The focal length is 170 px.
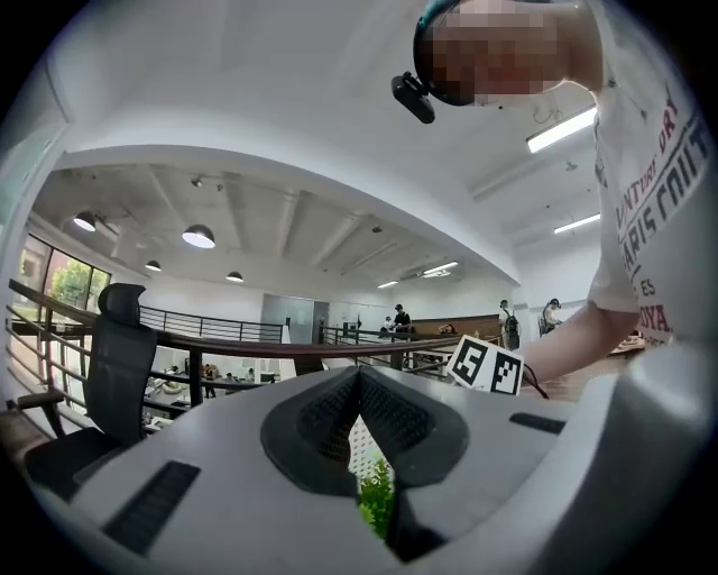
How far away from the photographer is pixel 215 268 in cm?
490.7

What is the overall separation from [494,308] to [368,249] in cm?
427.7

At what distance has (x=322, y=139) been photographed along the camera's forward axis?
3.915 feet

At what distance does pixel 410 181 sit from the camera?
1.680 metres

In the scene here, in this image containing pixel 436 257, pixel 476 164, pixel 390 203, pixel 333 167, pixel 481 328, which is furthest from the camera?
pixel 436 257

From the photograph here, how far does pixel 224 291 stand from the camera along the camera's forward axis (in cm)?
519.0

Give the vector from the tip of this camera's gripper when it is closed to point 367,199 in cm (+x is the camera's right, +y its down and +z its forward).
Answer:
(7.7, -75.6, 121.3)

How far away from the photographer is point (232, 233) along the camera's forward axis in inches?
167.88

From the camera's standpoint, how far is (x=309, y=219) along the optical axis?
159.86 inches

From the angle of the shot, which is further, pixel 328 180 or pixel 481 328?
pixel 481 328

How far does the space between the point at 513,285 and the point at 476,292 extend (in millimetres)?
1317

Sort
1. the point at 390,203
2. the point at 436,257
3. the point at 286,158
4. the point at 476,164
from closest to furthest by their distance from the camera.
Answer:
1. the point at 286,158
2. the point at 390,203
3. the point at 476,164
4. the point at 436,257

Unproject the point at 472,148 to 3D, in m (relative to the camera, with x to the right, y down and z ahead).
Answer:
(1.716, -2.004, 1.821)

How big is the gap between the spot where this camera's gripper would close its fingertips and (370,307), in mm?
6932

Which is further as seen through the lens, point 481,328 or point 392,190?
point 481,328

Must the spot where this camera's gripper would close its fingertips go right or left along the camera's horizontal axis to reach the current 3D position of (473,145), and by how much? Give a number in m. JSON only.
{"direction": "right", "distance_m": 1.693}

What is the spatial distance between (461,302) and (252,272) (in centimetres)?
733.3

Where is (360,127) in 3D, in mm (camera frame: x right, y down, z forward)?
(40, -1749, 1497)

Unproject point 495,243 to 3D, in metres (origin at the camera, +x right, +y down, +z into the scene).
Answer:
(2.837, -0.834, 2.871)

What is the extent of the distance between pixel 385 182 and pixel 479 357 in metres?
1.646

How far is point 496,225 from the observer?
10.439ft

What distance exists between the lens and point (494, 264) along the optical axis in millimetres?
2489

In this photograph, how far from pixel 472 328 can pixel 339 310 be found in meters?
4.642

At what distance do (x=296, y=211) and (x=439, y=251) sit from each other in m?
4.170

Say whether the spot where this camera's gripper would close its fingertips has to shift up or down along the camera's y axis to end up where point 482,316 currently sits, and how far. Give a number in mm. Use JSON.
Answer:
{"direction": "down", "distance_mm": 940}

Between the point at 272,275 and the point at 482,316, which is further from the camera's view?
the point at 272,275

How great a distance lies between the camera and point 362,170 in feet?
4.361
